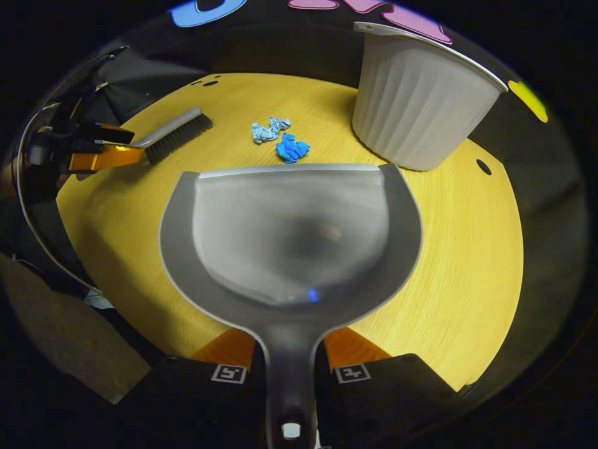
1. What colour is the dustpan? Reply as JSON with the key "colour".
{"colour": "grey"}
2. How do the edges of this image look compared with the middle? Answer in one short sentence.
The edges are dark and curved by the wide-angle lens, while the middle is brighter.
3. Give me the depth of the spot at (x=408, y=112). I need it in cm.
18.6
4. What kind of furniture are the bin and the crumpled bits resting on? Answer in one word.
Table
